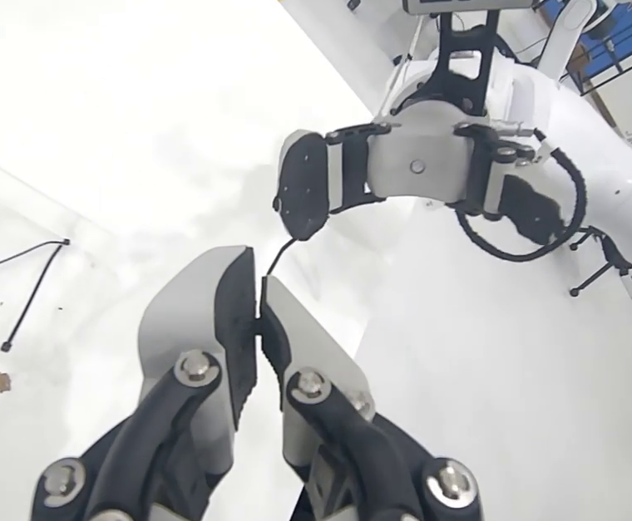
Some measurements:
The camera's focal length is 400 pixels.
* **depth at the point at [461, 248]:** 2.32 m
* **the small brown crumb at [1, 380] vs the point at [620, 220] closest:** The small brown crumb at [1, 380]
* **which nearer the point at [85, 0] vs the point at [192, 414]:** The point at [192, 414]
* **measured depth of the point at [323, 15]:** 2.13 m
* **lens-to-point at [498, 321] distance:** 2.31 m
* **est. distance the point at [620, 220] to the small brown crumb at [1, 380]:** 0.51 m
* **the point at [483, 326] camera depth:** 2.20 m
